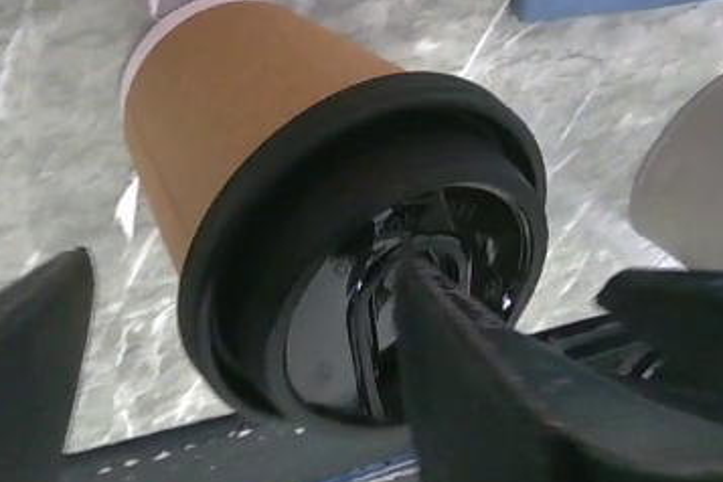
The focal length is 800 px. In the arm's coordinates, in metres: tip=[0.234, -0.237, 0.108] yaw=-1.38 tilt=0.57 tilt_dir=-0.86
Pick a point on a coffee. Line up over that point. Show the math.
Coffee: pixel (296, 193)
Where the gripper would land: (225, 250)
Gap right in the picture: about 0.013 m
Gap up in the picture: about 0.011 m
Picture right, in the arm's axes = (cos(yaw), sin(yaw)) = (cos(-1.38), sin(-1.38)) = (0.190, -0.982)
Picture up, in the arm's axes = (-sin(yaw), cos(yaw)) = (0.982, 0.190)
Move = gap right * picture right + gap up * picture up = 0.013 * (0.190, -0.982) + 0.011 * (0.982, 0.190) = (0.013, -0.011) m
Target = tip + move = (0.234, -0.237) + (0.013, -0.011) = (0.247, -0.248) m
Distance to move = sqrt(0.013^2 + (-0.011)^2) = 0.017 m
Lined up to begin with (within 0.02 m)? 0.017 < 0.02, so yes
